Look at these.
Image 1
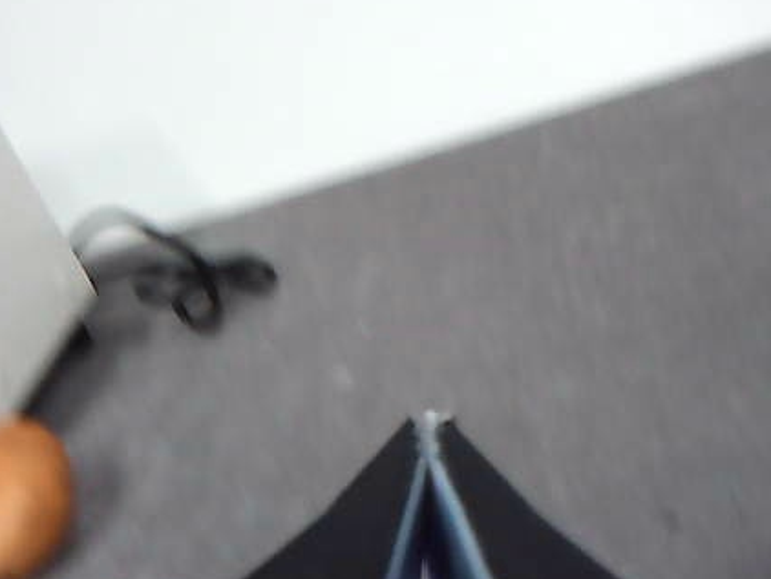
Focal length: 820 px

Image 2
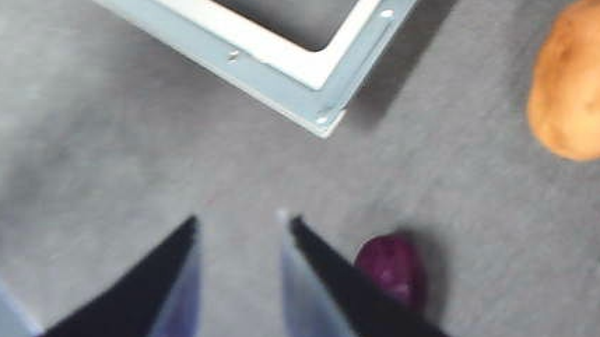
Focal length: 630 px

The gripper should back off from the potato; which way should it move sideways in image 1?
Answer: right
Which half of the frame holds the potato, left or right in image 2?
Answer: right
